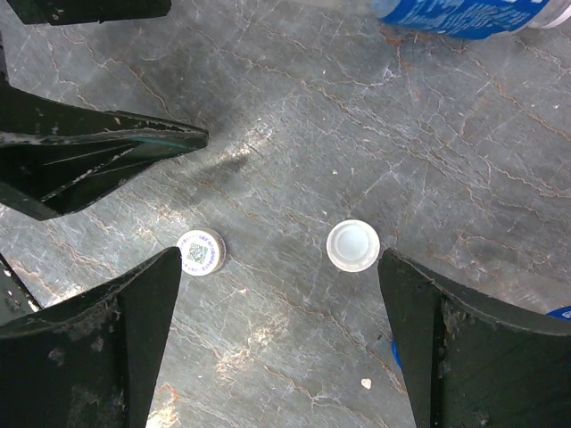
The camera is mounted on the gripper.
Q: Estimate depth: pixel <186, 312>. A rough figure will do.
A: 23cm
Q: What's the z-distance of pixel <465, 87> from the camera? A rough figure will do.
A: 21cm
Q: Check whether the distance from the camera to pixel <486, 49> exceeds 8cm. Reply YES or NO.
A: YES
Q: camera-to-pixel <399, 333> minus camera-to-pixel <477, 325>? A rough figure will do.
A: 5cm
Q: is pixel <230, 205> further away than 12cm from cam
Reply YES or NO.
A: YES
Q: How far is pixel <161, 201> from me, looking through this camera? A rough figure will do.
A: 23cm
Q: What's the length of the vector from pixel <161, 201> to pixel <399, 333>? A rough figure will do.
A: 17cm
